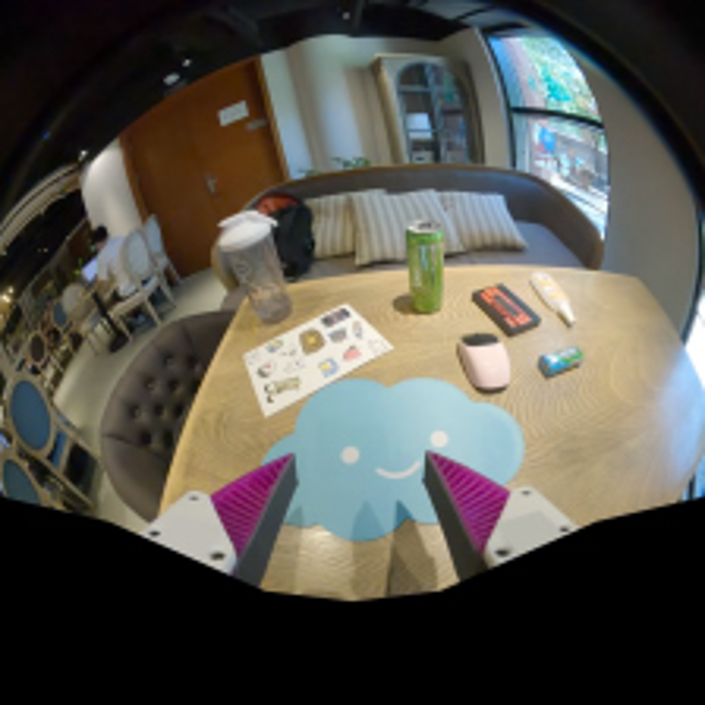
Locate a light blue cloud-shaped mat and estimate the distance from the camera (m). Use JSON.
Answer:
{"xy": [385, 448], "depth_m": 0.301}

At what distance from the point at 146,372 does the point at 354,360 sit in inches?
23.85

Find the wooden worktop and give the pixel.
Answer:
(615, 394)

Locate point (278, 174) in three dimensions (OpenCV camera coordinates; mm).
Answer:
(-798, -1897, 2426)

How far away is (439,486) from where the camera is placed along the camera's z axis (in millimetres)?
116

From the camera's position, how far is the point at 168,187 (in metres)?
2.221

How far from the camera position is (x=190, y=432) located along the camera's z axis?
361 mm

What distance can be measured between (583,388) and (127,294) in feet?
9.533

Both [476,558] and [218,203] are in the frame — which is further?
[218,203]

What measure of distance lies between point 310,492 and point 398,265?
946 millimetres

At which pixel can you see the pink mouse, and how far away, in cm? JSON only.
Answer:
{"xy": [483, 363], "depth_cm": 33.4}

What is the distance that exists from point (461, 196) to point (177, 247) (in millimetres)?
3222

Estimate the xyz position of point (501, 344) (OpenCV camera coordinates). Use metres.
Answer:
(0.208, -0.010, 0.346)

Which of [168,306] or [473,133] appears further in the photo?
[168,306]

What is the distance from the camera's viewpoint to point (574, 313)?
398mm

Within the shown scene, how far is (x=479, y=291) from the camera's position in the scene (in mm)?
460

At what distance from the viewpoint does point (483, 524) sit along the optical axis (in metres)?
0.076

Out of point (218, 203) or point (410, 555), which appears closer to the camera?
point (410, 555)

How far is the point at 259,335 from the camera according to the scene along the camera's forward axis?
0.502 metres

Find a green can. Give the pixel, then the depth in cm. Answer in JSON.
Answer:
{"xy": [426, 269], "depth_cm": 40.0}

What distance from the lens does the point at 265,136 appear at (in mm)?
2103
